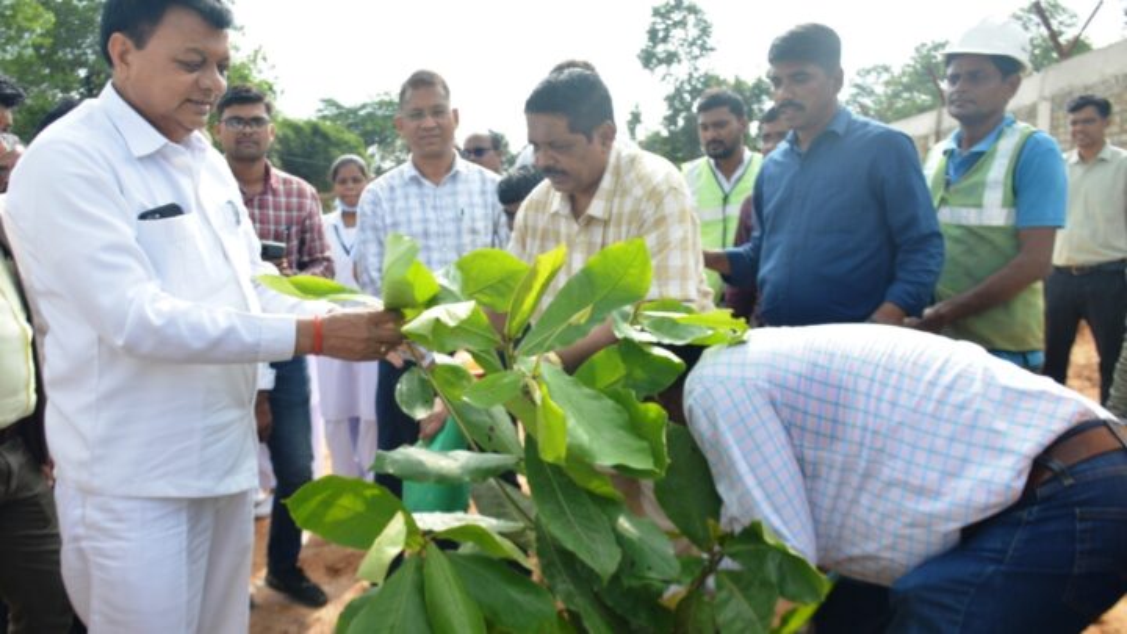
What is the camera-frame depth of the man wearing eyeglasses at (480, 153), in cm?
605.1
